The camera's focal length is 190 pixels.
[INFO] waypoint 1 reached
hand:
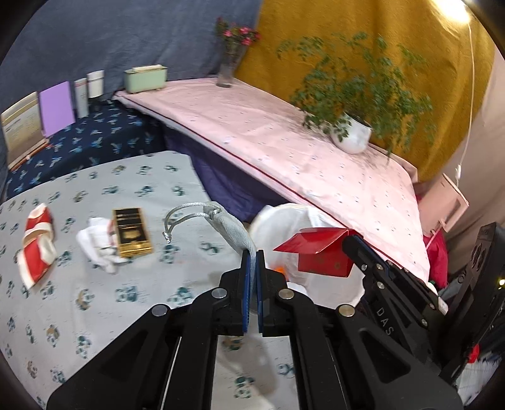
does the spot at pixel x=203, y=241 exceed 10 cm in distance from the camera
Yes
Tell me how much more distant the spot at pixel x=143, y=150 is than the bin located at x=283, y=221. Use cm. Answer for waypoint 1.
The depth of the spot at pixel x=143, y=150 exceeds that of the bin located at x=283, y=221 by 27.8 cm.
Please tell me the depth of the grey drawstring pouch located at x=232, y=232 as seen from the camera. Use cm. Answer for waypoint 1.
The distance between the camera and the grey drawstring pouch located at x=232, y=232 comes out to 13.0 cm.
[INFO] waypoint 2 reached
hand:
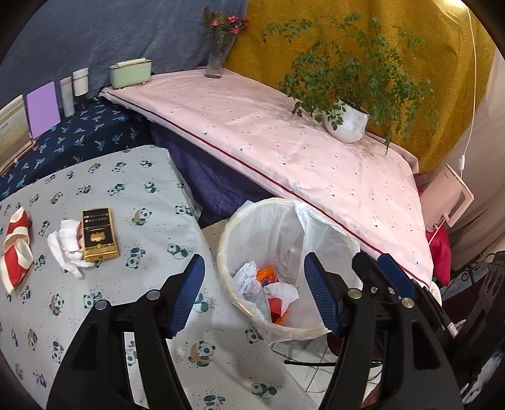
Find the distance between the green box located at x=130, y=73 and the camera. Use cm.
From where the picture was taken, the green box located at x=130, y=73 is about 56.2 cm away.
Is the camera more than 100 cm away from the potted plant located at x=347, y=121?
No
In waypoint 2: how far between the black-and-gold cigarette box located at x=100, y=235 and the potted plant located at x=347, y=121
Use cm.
The potted plant located at x=347, y=121 lies at a distance from the black-and-gold cigarette box located at x=100, y=235 of about 72.1 cm.
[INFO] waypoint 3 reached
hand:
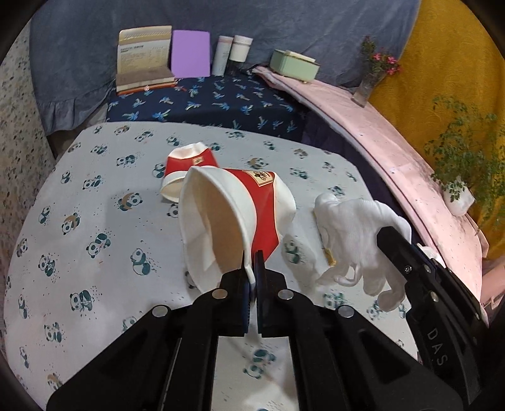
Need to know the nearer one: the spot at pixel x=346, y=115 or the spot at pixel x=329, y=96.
Depth-wise, of the spot at pixel x=346, y=115 and the spot at pixel x=329, y=96, the nearer is the spot at pixel x=346, y=115.
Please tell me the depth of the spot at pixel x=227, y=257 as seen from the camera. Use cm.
In this image, the depth of the spot at pixel x=227, y=257 is roughly 12.8 cm.
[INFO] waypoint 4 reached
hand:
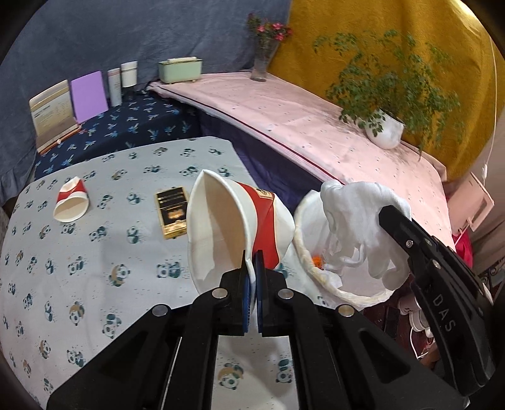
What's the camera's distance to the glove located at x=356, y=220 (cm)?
The depth of the glove located at x=356, y=220 is 14.3 cm.
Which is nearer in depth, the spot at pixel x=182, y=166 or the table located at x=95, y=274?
Measured from the camera, the closer of the spot at pixel x=182, y=166 and the table located at x=95, y=274 is the table located at x=95, y=274.
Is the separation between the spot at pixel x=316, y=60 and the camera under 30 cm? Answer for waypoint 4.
No
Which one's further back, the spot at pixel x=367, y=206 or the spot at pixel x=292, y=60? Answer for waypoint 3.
Of the two, the spot at pixel x=367, y=206 and the spot at pixel x=292, y=60, the farther is the spot at pixel x=292, y=60.
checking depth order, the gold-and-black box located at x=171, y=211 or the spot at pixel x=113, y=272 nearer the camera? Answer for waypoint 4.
Between the gold-and-black box located at x=171, y=211 and the spot at pixel x=113, y=272, the lens is nearest to the spot at pixel x=113, y=272.
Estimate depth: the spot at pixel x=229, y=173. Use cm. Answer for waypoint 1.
The range from the camera to the spot at pixel x=229, y=173 is 70.7 cm.
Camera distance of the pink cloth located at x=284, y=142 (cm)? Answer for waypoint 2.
The estimated depth of the pink cloth located at x=284, y=142 from the camera is 49.8 cm.
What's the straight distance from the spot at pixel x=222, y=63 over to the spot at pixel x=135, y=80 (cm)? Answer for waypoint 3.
Straight-line distance, the spot at pixel x=222, y=63 to the spot at pixel x=135, y=80: 38.9 cm.
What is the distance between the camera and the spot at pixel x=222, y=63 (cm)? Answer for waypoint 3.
By my estimate, the spot at pixel x=222, y=63 is 66.7 cm from the camera.
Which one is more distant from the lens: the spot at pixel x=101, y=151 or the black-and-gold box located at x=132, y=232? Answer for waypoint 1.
Comparing how far the spot at pixel x=101, y=151 and the black-and-gold box located at x=132, y=232 are from the camera, the farther is the spot at pixel x=101, y=151.
